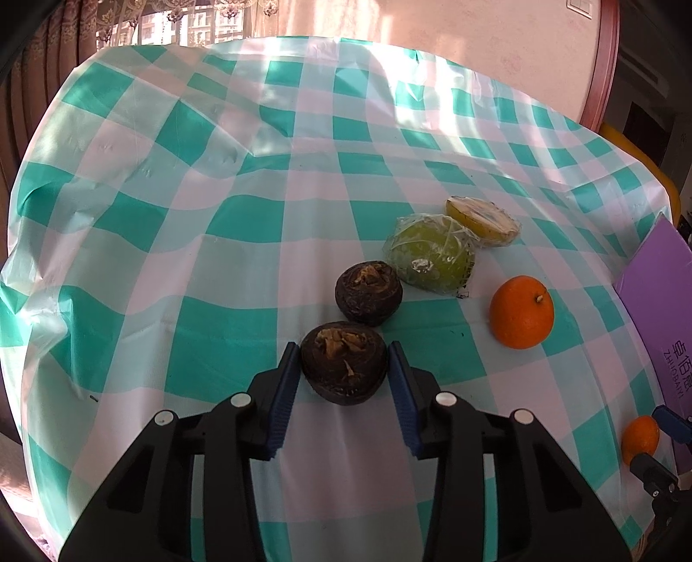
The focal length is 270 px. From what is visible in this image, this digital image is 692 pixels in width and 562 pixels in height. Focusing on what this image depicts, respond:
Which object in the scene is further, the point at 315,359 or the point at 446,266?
the point at 446,266

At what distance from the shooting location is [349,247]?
186mm

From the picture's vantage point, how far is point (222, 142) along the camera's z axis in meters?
0.24

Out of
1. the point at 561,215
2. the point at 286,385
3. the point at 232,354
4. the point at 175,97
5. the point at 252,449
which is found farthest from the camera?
the point at 561,215

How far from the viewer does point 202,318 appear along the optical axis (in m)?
0.13

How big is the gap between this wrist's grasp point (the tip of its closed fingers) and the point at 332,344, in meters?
0.02

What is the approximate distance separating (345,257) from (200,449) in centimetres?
14.3

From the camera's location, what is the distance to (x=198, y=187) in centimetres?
22.1

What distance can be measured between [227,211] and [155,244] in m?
0.07

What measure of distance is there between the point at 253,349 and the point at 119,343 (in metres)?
0.09

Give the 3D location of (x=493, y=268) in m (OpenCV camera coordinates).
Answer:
(0.118, -0.013, 0.188)

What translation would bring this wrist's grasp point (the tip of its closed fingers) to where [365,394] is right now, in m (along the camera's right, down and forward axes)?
(0.009, 0.012, -0.024)

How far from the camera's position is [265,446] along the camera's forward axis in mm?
64

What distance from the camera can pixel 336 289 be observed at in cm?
14.2

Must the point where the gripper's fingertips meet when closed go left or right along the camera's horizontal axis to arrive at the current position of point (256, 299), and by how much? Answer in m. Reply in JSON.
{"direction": "left", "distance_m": 0.051}

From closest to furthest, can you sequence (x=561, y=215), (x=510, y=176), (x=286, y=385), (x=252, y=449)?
(x=252, y=449), (x=286, y=385), (x=561, y=215), (x=510, y=176)

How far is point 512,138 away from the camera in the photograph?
392 millimetres

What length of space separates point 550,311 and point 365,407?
4.62 inches

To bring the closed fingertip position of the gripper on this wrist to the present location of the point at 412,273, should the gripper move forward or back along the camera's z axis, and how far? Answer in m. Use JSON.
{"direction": "forward", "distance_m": 0.028}

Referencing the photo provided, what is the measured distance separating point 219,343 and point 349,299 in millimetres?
72

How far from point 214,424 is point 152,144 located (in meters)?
0.23

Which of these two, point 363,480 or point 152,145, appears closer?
point 363,480

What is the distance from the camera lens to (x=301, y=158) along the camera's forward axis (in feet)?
0.92

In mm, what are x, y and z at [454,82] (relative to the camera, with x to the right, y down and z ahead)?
(208, -382, 365)

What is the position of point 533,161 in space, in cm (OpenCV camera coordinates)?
(36.4, -23.8, 37.9)

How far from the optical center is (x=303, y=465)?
0.09m

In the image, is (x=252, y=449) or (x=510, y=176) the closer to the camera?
(x=252, y=449)
